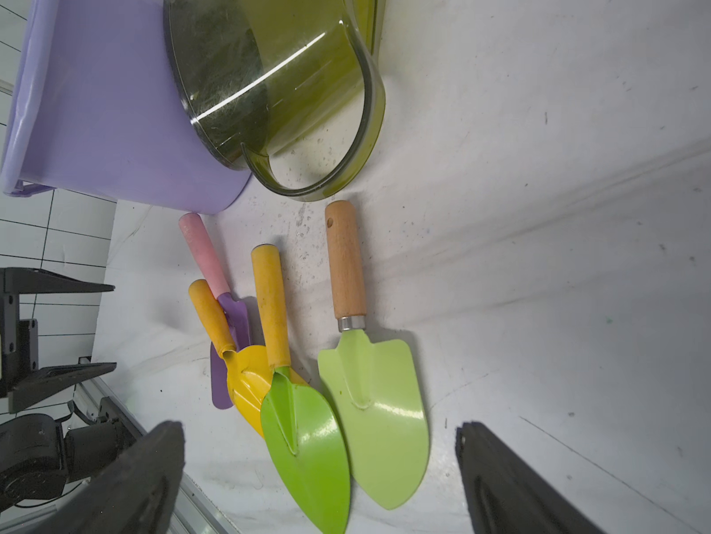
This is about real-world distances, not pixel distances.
[request] How far is the spot at pixel x=412, y=408 away from the spot at pixel x=334, y=252?
[reply] 10.4 centimeters
[request] depth check: the spot at pixel x=334, y=252 vs the spot at pixel x=88, y=260, which is farther
[reply] the spot at pixel x=88, y=260
[request] How far away from the viewer does the spot at pixel x=412, y=408 sit?
[reply] 18.1 centimeters
[request] Given the spot at pixel x=258, y=342 and the spot at pixel x=15, y=147, return the one farther from the camera.
[reply] the spot at pixel x=258, y=342
